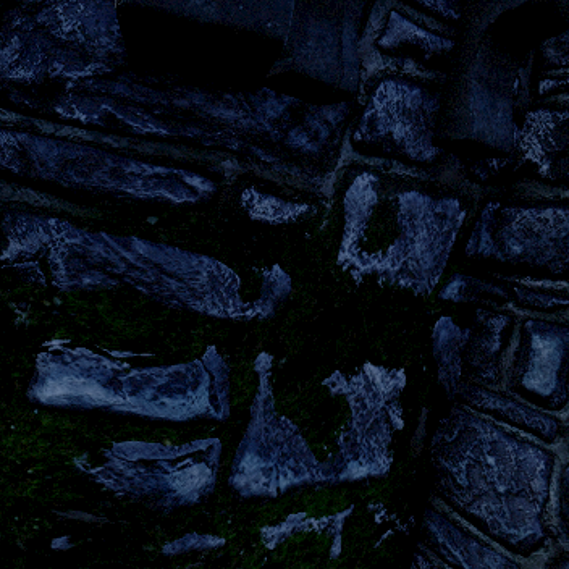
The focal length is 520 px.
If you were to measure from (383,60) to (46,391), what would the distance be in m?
1.94

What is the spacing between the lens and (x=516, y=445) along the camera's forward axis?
2.78 meters

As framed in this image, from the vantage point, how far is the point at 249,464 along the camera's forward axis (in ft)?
7.55

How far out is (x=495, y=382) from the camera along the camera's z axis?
289 cm

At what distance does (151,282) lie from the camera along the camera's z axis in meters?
1.93

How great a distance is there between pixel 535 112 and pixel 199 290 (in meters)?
2.06

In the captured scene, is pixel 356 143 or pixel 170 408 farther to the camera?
pixel 356 143

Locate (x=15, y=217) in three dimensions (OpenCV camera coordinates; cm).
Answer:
(-103, -26, 186)

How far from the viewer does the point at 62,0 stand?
1.76 meters

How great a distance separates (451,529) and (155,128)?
265cm

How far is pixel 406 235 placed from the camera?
2.57 metres

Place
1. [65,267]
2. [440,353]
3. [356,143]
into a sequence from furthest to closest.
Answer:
[440,353] → [356,143] → [65,267]

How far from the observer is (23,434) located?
1931 millimetres

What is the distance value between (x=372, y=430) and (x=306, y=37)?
1.89 meters

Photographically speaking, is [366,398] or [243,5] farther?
[366,398]

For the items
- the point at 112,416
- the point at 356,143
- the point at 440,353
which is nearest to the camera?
the point at 112,416

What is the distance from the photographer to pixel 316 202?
2212mm

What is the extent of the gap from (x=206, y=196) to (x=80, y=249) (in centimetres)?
51

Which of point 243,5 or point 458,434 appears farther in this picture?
point 458,434

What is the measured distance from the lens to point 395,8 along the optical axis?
224 cm

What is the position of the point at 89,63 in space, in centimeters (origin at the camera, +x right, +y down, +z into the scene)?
(-70, -79, 177)

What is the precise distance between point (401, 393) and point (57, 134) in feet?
6.80

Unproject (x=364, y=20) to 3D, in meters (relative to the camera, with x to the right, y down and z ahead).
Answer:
(0.31, -1.08, 2.16)
